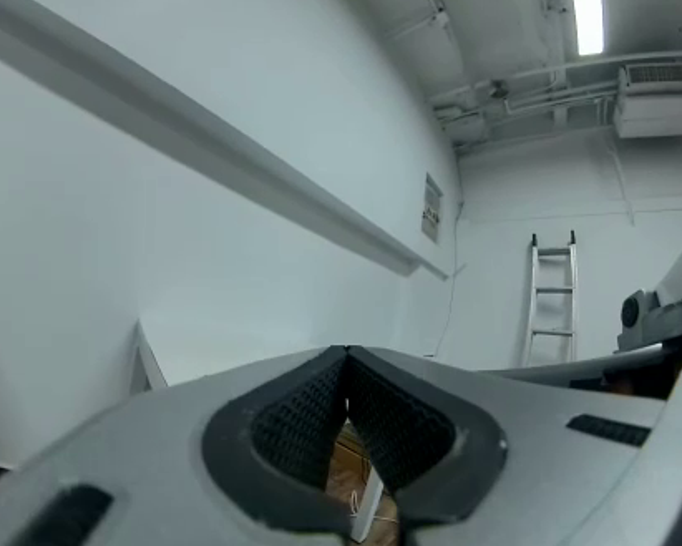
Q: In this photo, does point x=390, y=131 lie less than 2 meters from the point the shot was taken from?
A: Yes.
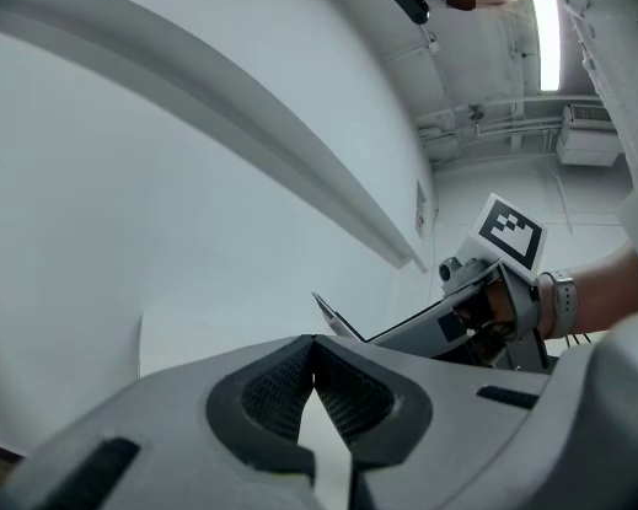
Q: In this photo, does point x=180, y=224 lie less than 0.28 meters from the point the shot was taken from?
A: No.
